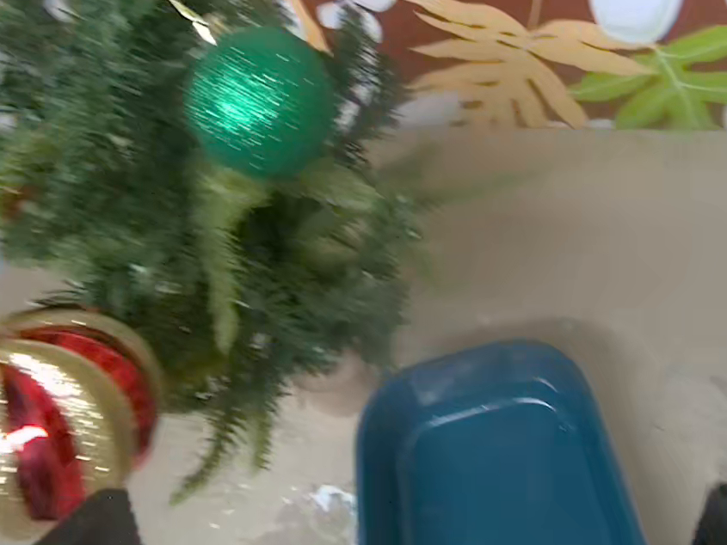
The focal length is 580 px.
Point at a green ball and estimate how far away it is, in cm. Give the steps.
Pixel: (258, 89)
Opposite edges: (195, 69), (329, 135)
Size in pixels = sqrt((329 - 195)^2 + (135 - 69)^2) = 149 px
True size: about 5.5 cm
Depth = focal length * true size / size in pixels = 580 * 5.5 / 149 = 21.4 cm
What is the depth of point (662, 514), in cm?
38.4
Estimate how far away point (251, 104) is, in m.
0.215
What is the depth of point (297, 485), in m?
0.460
